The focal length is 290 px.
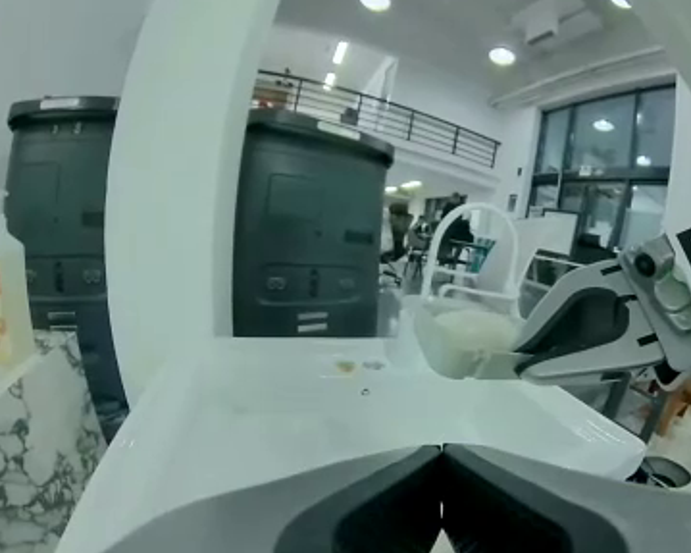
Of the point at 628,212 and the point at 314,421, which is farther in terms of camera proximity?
the point at 628,212

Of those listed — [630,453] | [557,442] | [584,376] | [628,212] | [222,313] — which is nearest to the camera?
[584,376]

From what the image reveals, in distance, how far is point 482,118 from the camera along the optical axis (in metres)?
6.013

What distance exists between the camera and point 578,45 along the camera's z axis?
3422 millimetres

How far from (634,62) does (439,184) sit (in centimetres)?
467.9

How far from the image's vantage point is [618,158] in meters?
3.562

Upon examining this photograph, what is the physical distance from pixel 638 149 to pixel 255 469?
6312 mm

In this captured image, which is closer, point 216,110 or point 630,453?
point 630,453

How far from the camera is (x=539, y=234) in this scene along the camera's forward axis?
87.4 cm

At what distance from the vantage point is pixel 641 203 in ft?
10.367

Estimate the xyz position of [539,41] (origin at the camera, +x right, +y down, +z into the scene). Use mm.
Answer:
(3085, -4410, 3666)

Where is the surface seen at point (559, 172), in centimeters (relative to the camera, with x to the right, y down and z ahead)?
(437.4, -237.2, 490.5)

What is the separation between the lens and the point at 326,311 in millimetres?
976

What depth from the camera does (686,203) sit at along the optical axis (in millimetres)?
2235

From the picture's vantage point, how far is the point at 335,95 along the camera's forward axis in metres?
5.470

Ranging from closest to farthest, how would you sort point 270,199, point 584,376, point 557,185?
point 584,376, point 270,199, point 557,185

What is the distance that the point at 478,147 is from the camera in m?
6.227

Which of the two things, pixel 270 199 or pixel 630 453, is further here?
pixel 270 199

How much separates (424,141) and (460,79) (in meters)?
1.792

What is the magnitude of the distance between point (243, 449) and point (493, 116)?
7924mm

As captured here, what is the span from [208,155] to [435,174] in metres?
6.472

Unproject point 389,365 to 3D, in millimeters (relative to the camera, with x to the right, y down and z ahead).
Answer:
(84, 181, 575)

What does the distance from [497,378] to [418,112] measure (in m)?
6.634
